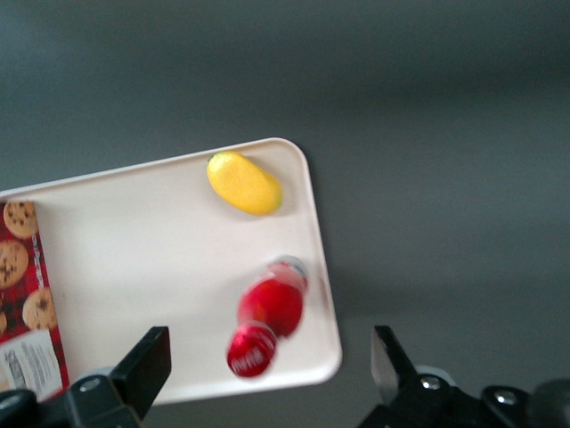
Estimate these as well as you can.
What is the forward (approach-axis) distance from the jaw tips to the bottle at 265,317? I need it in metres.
~0.082 metres
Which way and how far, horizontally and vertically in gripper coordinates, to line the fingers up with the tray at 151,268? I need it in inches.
5.8 inches to the left, 1.5 inches down
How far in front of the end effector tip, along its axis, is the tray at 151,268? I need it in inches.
~9.0 inches
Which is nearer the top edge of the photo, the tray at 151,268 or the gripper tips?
The tray at 151,268
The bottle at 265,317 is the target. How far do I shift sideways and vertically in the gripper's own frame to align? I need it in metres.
0.007 metres to the left, 0.030 metres down
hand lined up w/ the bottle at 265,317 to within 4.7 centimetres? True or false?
True
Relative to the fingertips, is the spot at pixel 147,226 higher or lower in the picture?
Higher
